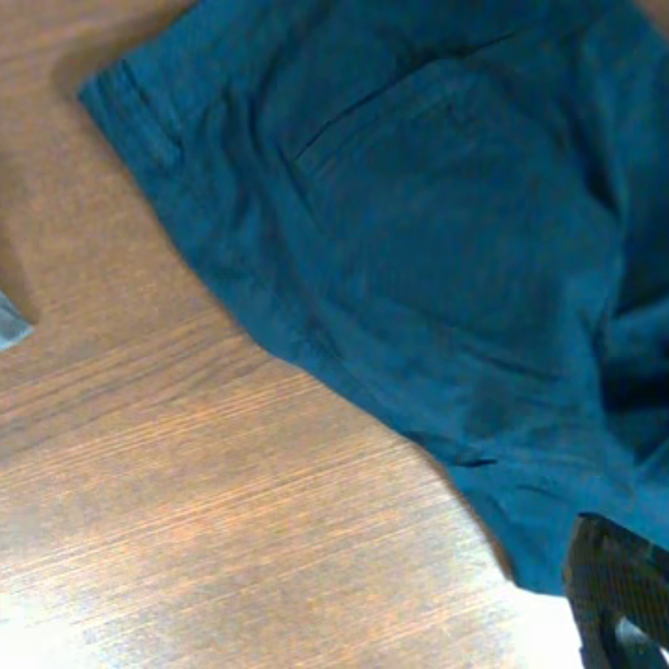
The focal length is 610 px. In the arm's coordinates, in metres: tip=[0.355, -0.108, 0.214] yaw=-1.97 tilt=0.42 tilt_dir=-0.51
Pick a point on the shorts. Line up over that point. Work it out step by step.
Shorts: pixel (463, 242)
Where the gripper would land: (256, 384)
Offset right in the picture ≈ 0.107 m
Offset up in the picture ≈ 0.074 m
Picture right, in the arm's axes = (cos(yaw), sin(yaw)) = (cos(-1.97), sin(-1.97)) = (-0.389, -0.921)
Picture up, in the arm's axes = (-sin(yaw), cos(yaw)) = (0.921, -0.389)
Move = offset right · picture right + offset up · picture up = 0.107 · (-0.389, -0.921) + 0.074 · (0.921, -0.389) = (0.027, -0.127) m
Goal = tip + move = (0.355, -0.108) + (0.027, -0.127) = (0.382, -0.235) m
Length of the move = √(0.027² + (-0.127)²) = 0.130 m
Already lined up (within 0.02 m)? 0.130 ≥ 0.02, so no
